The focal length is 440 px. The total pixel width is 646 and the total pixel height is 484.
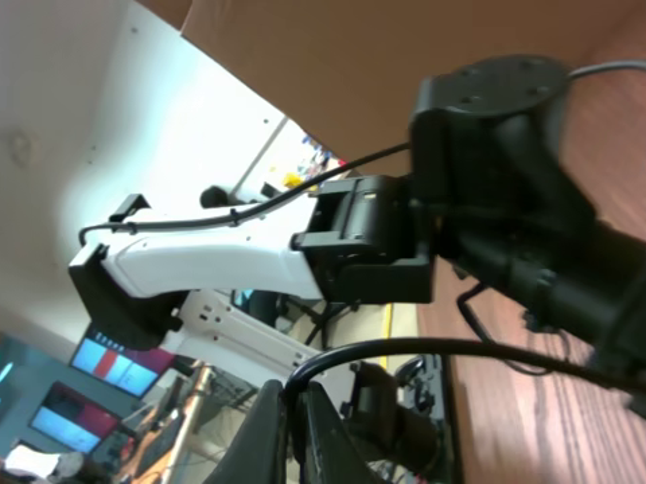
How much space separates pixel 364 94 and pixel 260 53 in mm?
215

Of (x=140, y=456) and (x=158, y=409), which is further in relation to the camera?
(x=158, y=409)

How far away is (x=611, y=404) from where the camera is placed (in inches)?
15.89

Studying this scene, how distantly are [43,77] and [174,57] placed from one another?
82.2 centimetres

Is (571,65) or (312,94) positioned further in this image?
(312,94)

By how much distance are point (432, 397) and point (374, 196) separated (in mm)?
380

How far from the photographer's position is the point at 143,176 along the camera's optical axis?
2.768 meters

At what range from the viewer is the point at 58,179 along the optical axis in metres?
2.811

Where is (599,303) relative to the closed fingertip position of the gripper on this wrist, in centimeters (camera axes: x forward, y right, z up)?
(10.5, 12.8, 0.8)

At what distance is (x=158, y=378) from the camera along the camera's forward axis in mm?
1761

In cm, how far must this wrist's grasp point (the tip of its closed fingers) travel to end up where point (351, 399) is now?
37.8

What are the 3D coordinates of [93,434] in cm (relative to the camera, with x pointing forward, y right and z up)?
(200.5, -109.5, -92.2)

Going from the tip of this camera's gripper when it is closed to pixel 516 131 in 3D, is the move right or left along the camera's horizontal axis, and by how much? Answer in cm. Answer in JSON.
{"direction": "right", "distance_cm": 8.8}

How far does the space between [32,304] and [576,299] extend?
4.167 meters

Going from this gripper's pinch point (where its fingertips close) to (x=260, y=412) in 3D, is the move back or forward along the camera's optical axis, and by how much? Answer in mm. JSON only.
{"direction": "back", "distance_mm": 19}

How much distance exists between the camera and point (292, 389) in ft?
0.312

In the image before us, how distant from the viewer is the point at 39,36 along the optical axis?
2.287 metres

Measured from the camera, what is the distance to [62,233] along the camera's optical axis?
3.063 m

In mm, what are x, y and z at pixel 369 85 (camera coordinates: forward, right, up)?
(826, 86, 295)

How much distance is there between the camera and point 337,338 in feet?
8.036

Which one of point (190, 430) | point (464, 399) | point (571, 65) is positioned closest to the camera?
point (464, 399)

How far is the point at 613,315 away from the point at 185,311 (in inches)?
12.87

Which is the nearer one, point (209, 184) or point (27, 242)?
point (209, 184)

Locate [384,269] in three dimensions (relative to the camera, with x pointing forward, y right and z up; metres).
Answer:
(0.252, 0.035, -0.016)

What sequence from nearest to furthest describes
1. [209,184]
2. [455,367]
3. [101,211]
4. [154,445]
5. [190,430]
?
[455,367] → [190,430] → [154,445] → [209,184] → [101,211]

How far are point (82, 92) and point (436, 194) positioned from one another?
2.801 meters

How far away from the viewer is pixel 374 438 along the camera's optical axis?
44.6cm
